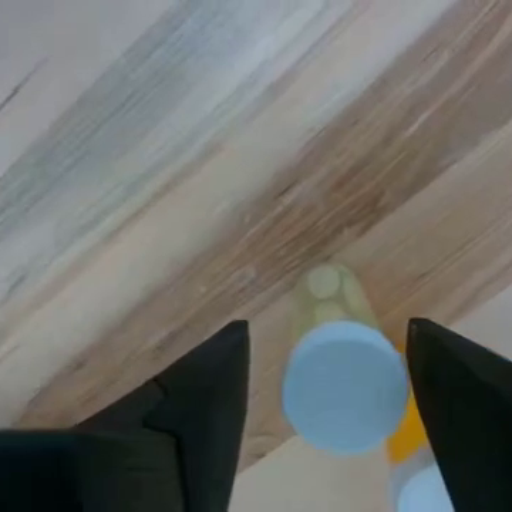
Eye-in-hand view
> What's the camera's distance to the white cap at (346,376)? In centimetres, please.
Around 9.2 centimetres.
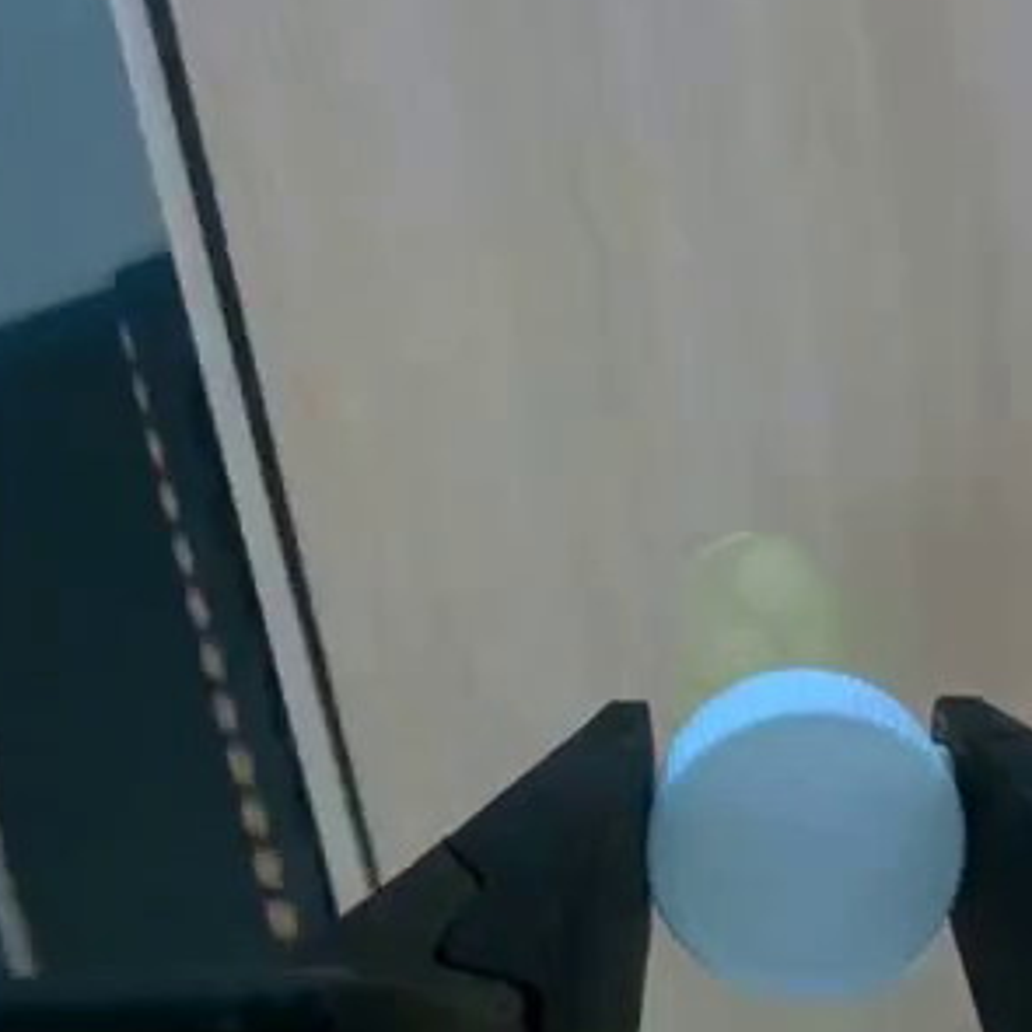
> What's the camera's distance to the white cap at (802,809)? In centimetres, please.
Around 8.8 centimetres.
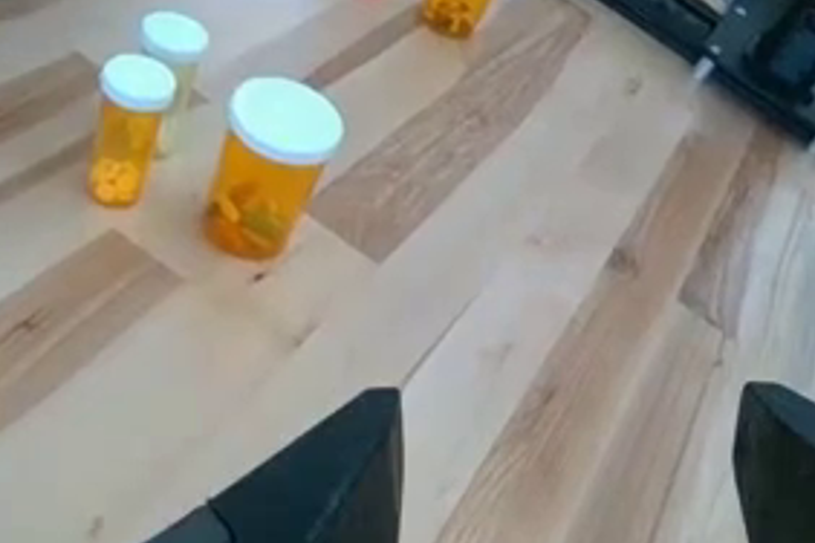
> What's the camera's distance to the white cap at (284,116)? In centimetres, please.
Around 36.6 centimetres.
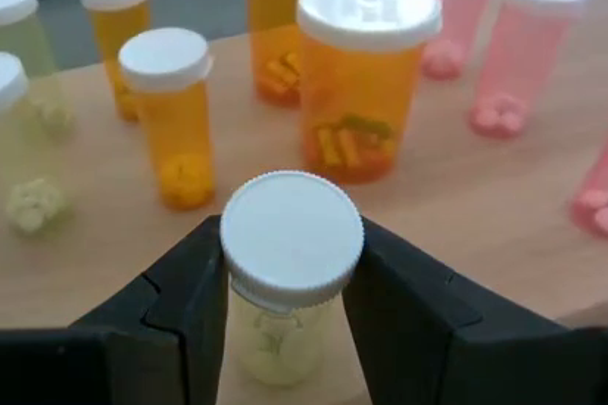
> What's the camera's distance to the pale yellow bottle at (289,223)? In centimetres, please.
Around 9.2 centimetres.
